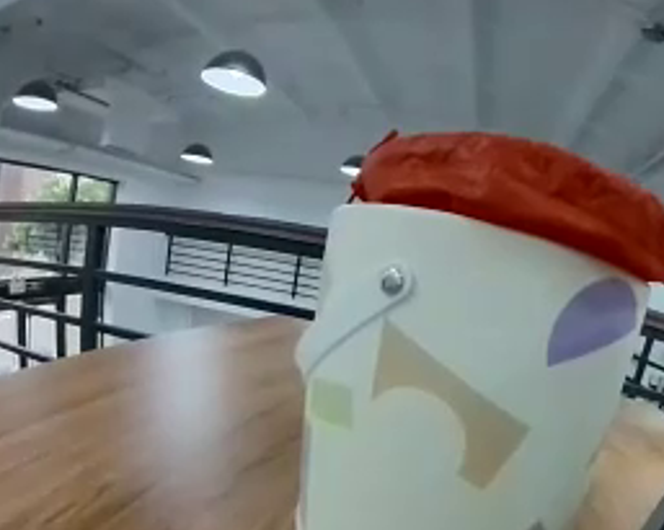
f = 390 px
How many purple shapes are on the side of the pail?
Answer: One
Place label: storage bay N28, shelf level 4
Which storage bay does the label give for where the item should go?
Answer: The label says it should go in storage bay N28.
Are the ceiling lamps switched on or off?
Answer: Switched on
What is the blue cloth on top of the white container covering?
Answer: The cloth-like cover on top of the white container is red, not blue, and it covers the container's opening.
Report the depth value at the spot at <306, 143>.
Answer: 7.119 m
